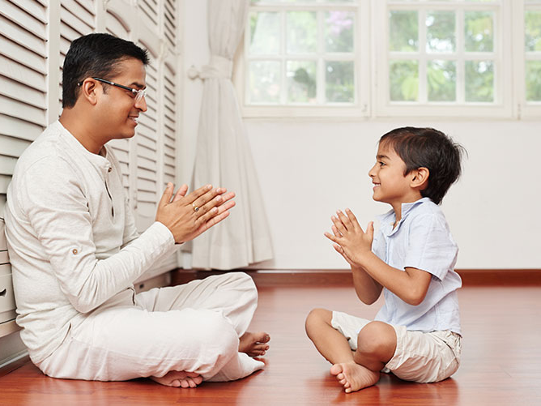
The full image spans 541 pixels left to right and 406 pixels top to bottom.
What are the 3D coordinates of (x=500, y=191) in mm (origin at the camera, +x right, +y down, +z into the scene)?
(1440, -71, 3842)

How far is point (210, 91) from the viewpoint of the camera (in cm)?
374

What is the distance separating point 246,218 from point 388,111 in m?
1.14

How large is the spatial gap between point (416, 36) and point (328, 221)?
4.37 feet

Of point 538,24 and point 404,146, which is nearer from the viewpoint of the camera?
point 404,146

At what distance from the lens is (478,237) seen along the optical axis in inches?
151

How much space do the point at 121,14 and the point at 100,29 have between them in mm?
316

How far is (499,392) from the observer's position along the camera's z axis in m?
1.49

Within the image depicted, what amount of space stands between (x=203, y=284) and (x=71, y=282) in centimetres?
46

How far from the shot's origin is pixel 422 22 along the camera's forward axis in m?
3.96

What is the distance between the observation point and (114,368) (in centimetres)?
151

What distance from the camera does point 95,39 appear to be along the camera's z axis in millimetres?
1588

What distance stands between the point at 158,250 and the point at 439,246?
0.70 meters

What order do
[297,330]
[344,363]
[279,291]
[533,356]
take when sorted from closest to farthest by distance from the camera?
[344,363] → [533,356] → [297,330] → [279,291]

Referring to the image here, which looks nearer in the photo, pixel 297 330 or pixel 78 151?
pixel 78 151

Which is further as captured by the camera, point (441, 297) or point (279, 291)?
point (279, 291)

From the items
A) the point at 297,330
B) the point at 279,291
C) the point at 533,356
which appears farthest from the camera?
the point at 279,291

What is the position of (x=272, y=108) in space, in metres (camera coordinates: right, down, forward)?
(0.01, -0.60, 3.90)

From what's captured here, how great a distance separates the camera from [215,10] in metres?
3.78

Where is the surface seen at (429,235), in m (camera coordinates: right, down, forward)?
(0.40, 0.08, 1.55)

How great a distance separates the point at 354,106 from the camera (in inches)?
154

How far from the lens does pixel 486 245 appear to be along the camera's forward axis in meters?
3.82

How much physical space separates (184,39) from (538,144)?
2.32m
